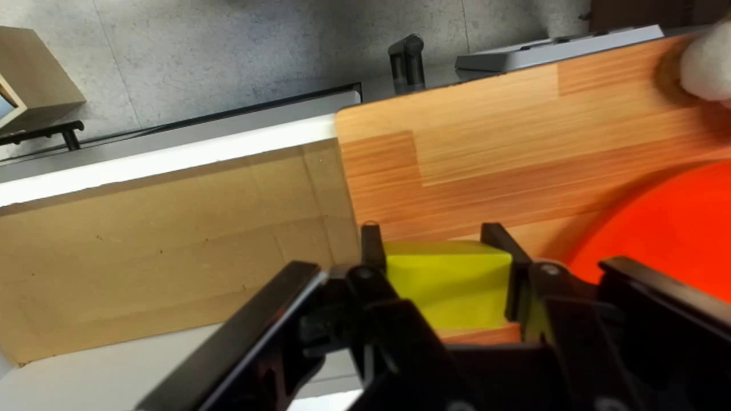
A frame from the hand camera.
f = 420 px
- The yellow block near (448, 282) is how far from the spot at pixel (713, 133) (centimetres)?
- ~15.9 cm
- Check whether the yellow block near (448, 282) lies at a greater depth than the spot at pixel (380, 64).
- no
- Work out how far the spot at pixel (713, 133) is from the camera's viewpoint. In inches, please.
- The depth is 7.8 in.
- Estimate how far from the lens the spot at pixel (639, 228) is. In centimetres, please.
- 21.3 cm or so.
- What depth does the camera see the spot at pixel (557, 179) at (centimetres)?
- Roughly 20.7 cm.
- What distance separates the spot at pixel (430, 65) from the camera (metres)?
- That's 0.706 m.
